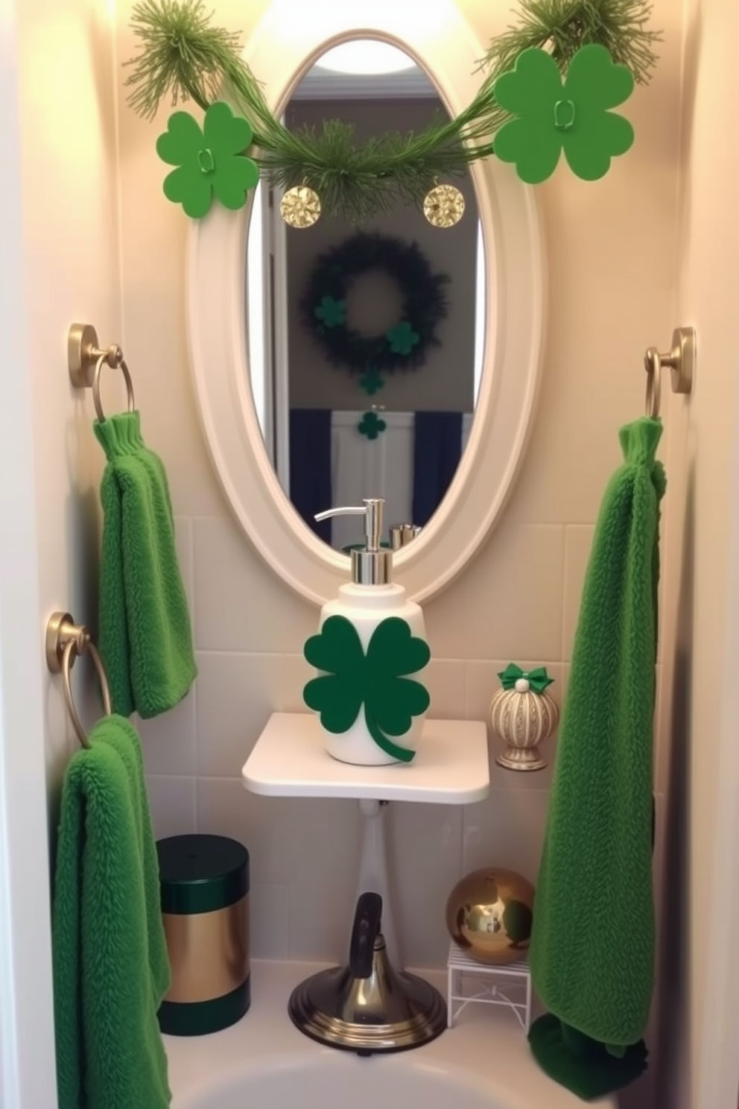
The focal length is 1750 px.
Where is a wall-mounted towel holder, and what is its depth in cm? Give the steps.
Position in the image: (65, 659)
Endpoints: (60, 613), (89, 745)
Size in the image = sqrt((89 - 60)^2 + (745 - 613)^2) = 135 px
Actual size: about 8.9 cm
Distance from the camera = focal length * actual size / size in the image = 1750 * 8.9 / 135 = 115.4 cm
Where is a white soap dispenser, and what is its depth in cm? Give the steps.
Position in the image: (368, 658)
Endpoints: (366, 500), (370, 764)
Size in the image = sqrt((370 - 366)^2 + (764 - 500)^2) = 264 px
Actual size: about 19.2 cm
Distance from the camera = focal length * actual size / size in the image = 1750 * 19.2 / 264 = 127.3 cm
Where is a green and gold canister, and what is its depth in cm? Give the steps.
Position in the image: (205, 931)
Endpoints: (203, 836), (205, 1031)
Size in the image = sqrt((205 - 203)^2 + (1031 - 836)^2) = 195 px
Actual size: about 14.9 cm
Distance from the camera = focal length * actual size / size in the image = 1750 * 14.9 / 195 = 133.7 cm
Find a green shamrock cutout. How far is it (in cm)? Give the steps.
Position in the image: (368, 680)
Endpoints: (324, 624), (414, 754)
Size in the image = sqrt((414 - 324)^2 + (754 - 624)^2) = 158 px
Actual size: about 11.4 cm
Distance from the camera = focal length * actual size / size in the image = 1750 * 11.4 / 158 = 126.3 cm
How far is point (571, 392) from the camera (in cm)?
133.6
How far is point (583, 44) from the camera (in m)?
1.26
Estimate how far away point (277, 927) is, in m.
1.43
